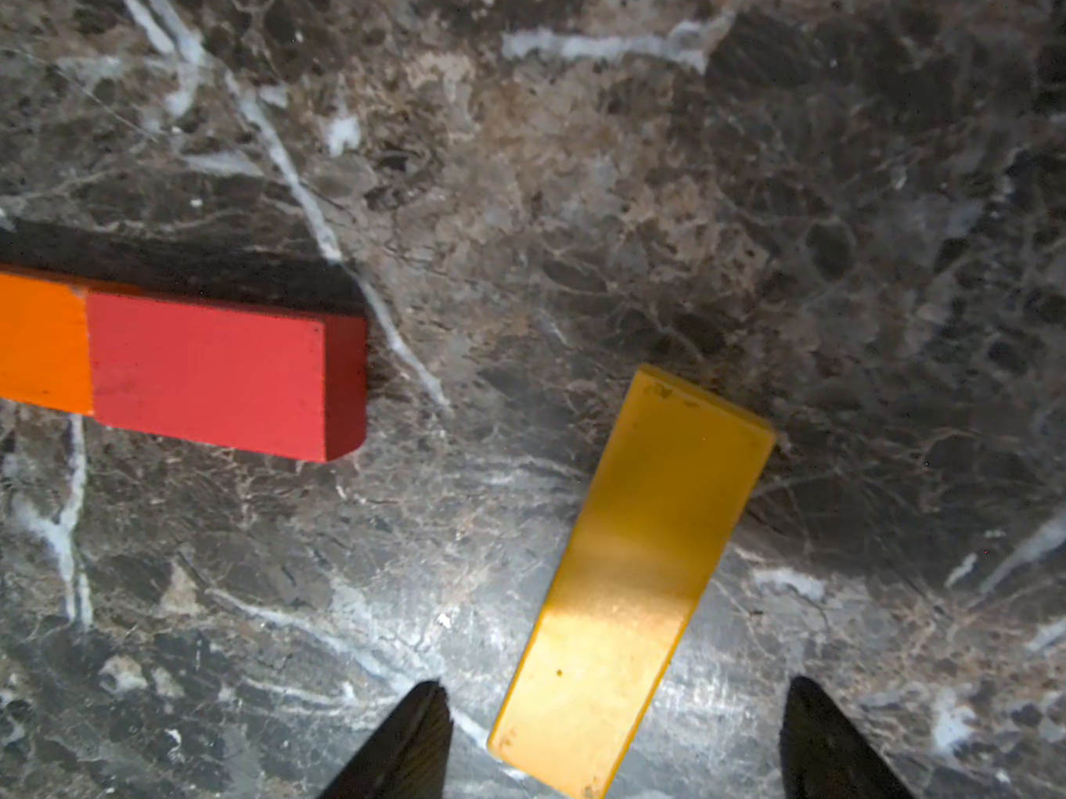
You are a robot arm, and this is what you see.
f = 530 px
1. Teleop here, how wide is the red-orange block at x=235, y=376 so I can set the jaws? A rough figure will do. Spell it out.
thirty millimetres
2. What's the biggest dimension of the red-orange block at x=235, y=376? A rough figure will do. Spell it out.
sixty-three millimetres
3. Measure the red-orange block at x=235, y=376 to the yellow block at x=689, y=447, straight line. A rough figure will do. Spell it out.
one hundred millimetres
